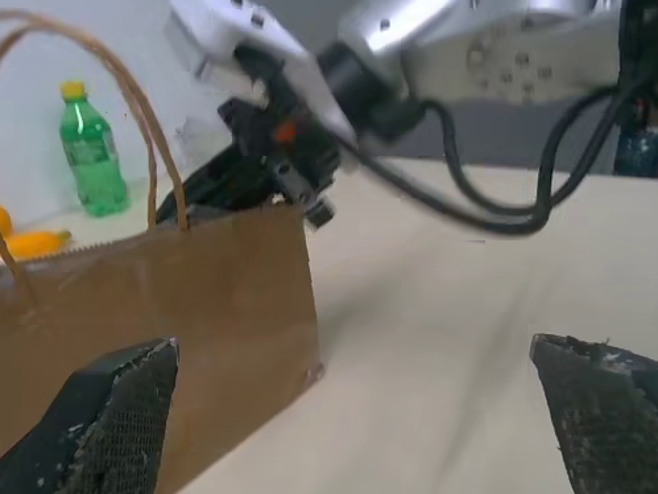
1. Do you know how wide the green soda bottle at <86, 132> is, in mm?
55 mm.
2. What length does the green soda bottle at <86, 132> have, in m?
0.160 m.
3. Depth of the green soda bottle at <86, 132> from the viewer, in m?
0.617 m.
